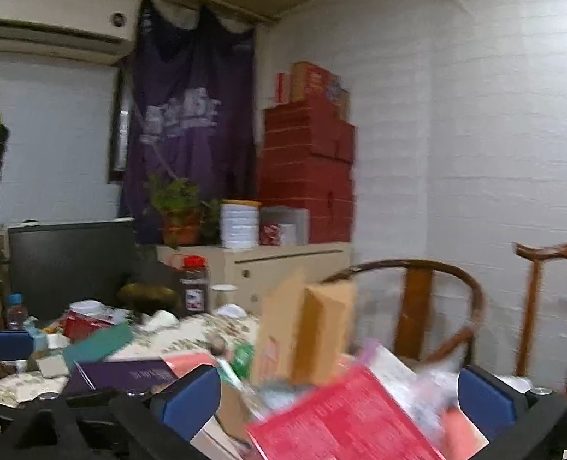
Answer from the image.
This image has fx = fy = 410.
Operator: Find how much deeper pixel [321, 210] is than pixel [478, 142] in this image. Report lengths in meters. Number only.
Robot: 0.23
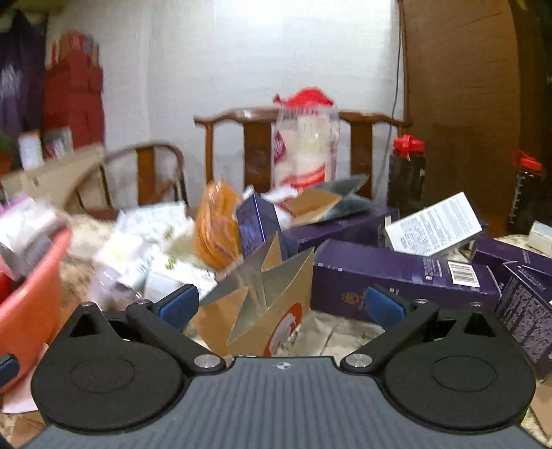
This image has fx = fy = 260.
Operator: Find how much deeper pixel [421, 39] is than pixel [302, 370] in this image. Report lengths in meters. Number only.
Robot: 0.82
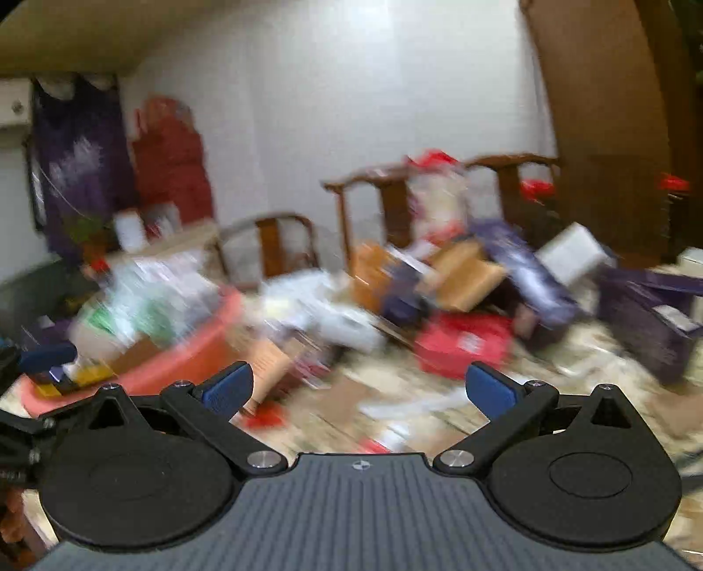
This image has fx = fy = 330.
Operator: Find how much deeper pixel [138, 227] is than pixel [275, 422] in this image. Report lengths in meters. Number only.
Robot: 0.87
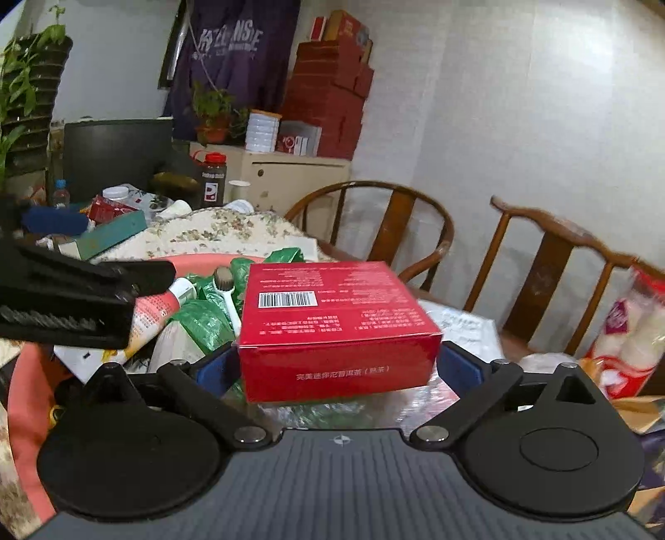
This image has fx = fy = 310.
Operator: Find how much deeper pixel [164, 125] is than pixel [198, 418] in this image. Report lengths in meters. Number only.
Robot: 0.94
